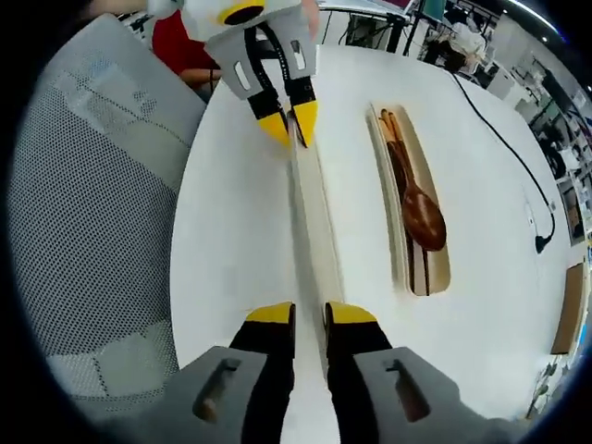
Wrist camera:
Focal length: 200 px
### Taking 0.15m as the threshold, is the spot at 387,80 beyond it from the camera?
Yep.

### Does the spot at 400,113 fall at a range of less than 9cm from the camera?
Nope.

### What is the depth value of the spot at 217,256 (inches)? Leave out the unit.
6.6

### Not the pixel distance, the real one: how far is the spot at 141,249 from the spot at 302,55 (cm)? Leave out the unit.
24.2

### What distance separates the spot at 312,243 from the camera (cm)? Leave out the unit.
14.1

